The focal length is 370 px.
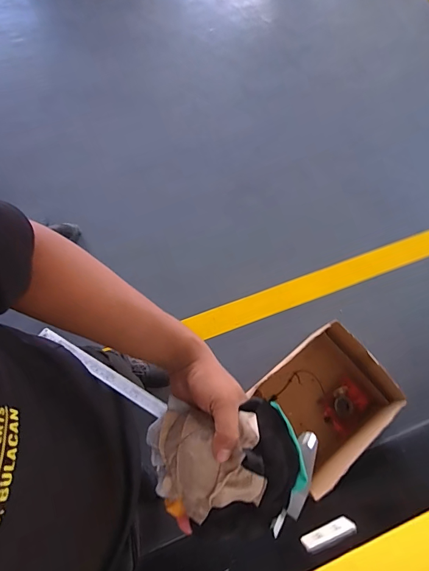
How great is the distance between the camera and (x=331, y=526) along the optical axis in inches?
35.26

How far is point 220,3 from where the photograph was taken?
6.481 feet

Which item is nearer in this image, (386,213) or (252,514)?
(252,514)

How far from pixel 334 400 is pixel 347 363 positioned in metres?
0.150

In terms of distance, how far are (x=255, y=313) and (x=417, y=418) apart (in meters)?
0.735

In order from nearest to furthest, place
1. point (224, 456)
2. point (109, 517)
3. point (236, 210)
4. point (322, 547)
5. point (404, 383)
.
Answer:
1. point (224, 456)
2. point (109, 517)
3. point (322, 547)
4. point (404, 383)
5. point (236, 210)

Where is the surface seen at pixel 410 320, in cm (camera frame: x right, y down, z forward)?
(82.6, 14.8, 157.1)

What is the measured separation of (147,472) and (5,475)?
1.159m

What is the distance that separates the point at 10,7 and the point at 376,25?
6.451 feet

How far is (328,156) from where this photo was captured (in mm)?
1810

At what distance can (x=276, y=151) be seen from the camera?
1.866 metres

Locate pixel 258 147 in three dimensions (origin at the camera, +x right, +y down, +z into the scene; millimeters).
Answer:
(220, -697, 1882)

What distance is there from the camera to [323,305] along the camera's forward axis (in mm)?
1640

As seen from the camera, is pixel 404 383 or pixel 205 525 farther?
pixel 404 383

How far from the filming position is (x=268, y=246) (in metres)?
1.942

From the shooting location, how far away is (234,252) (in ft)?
6.472

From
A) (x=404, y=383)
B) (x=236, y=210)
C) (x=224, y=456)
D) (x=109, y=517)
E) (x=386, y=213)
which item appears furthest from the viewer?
(x=236, y=210)

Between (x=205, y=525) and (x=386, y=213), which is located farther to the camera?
(x=386, y=213)

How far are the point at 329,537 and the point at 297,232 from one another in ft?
4.418

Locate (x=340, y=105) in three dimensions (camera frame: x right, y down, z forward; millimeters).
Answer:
(634, -903, 1868)

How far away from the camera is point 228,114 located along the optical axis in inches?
74.78

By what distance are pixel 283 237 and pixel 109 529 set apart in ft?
5.424

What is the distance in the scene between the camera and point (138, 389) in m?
0.471
